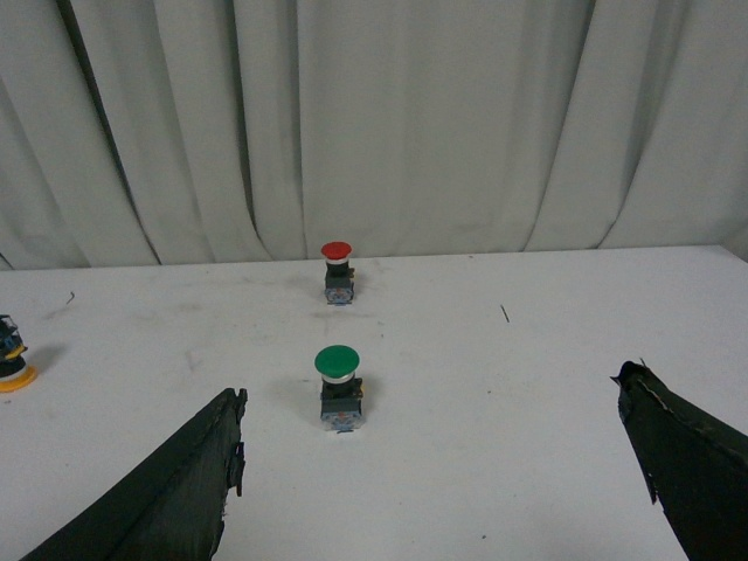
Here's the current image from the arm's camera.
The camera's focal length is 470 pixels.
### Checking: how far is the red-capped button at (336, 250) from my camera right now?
Maybe 584 millimeters.

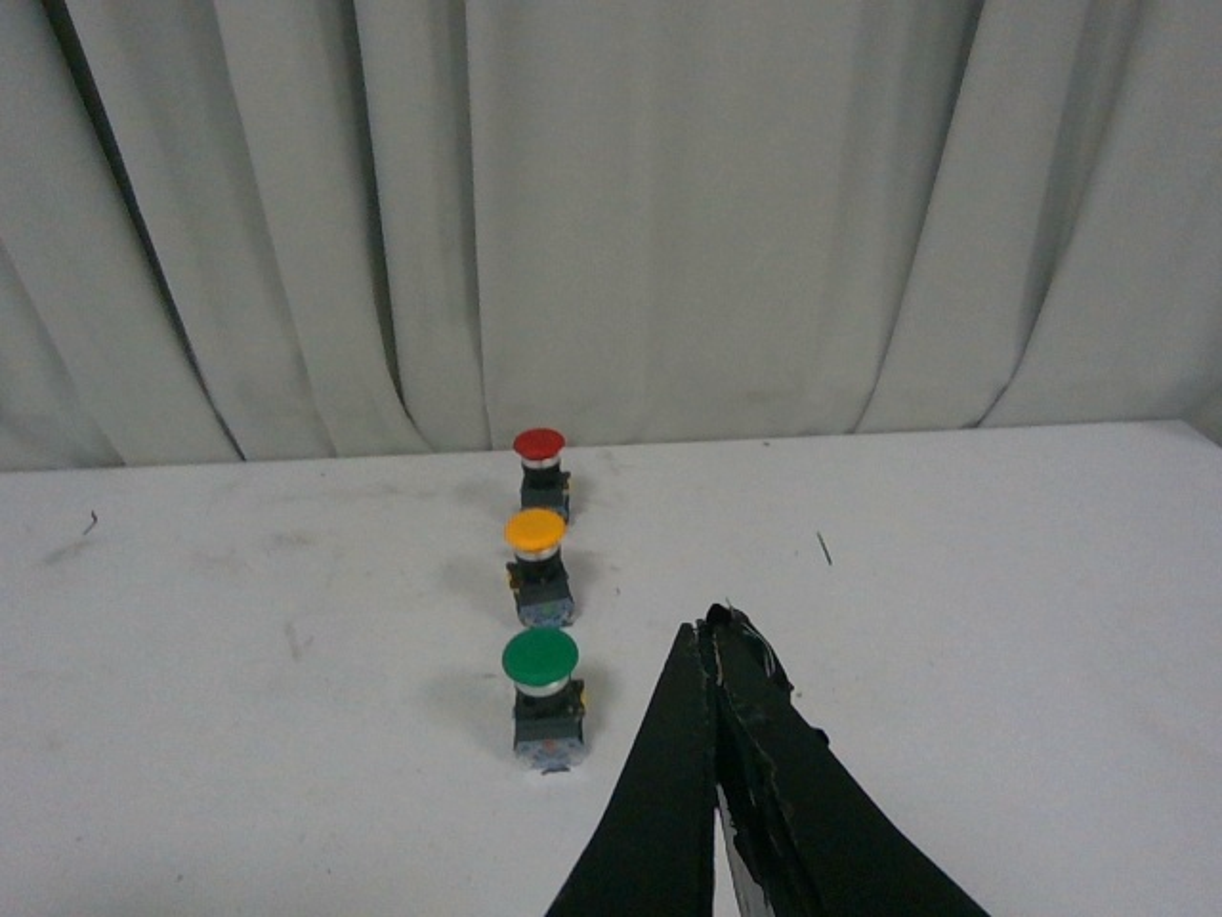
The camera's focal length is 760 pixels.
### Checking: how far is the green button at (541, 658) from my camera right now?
Maybe 383 millimeters.

